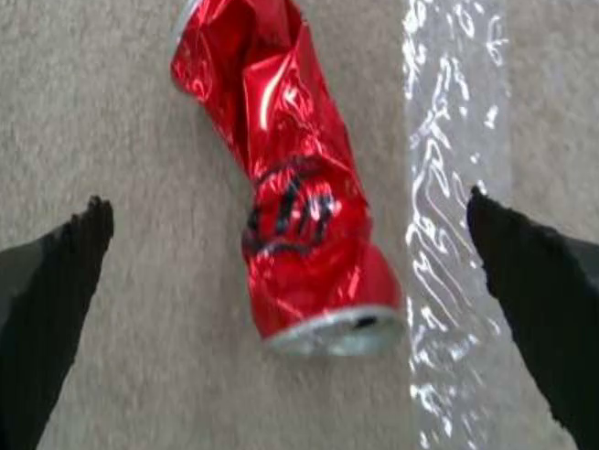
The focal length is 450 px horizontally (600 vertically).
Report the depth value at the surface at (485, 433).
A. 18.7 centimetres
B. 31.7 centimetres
A
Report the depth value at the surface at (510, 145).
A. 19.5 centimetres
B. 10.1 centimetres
A
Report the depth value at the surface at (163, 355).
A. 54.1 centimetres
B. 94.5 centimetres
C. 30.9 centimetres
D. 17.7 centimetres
D
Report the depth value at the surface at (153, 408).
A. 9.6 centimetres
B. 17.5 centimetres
B
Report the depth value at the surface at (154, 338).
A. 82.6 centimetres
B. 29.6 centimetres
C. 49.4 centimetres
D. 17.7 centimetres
D
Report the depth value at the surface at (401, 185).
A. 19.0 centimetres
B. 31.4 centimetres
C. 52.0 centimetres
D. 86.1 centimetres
A
